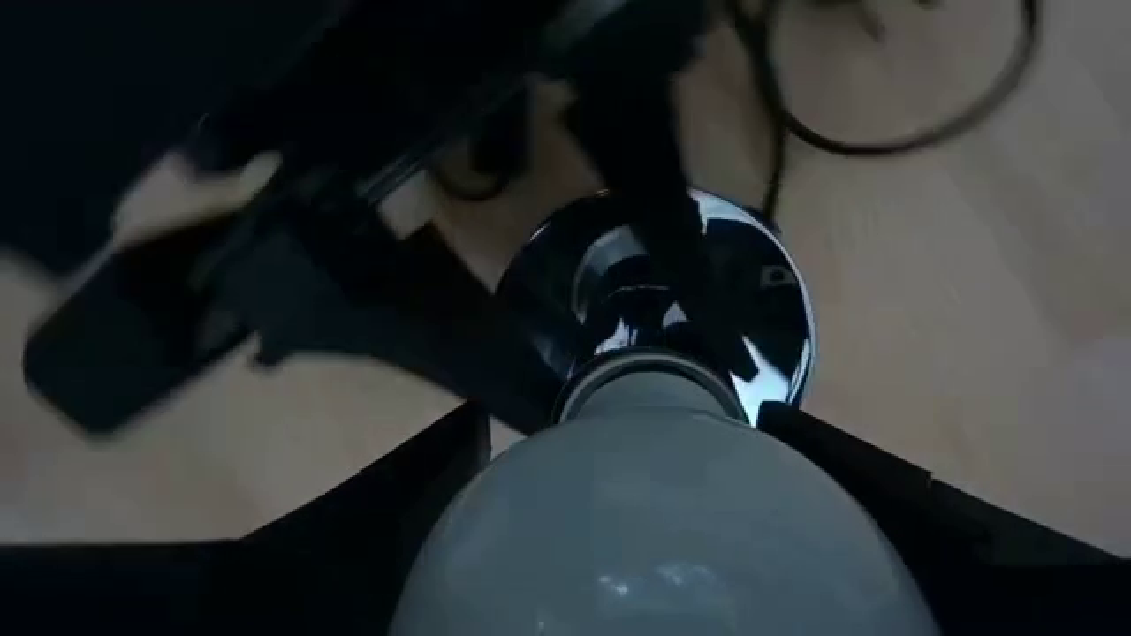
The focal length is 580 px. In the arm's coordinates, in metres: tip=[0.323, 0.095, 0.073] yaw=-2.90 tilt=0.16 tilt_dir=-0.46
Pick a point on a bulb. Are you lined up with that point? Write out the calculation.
Bulb: at (681, 514)
Going straight down, the gripper lands at: (633, 309)
Offset right in the image ≈ 0.007 m
Offset up in the image ≈ 0.014 m (measured parallel to the ground, though from here the point appears below the landing spot)
Image right, in the arm's axes = (cos(yaw), sin(yaw)) = (cos(-2.90), sin(-2.90)) = (-0.971, -0.239)
Image up, in the arm's axes = (-sin(yaw), cos(yaw)) = (0.239, -0.971)
Move = offset right * image right + offset up * image up = 0.007 * (-0.971, -0.239) + 0.014 * (0.239, -0.971) = (-0.003, -0.015) m
Target = tip + move = (0.323, 0.095) + (-0.003, -0.015) = (0.320, 0.080) m
Distance to move = sqrt((-0.003)^2 + (-0.015)^2) = 0.015 m
Lined up (within 0.02 m)? 0.015 < 0.02, so yes
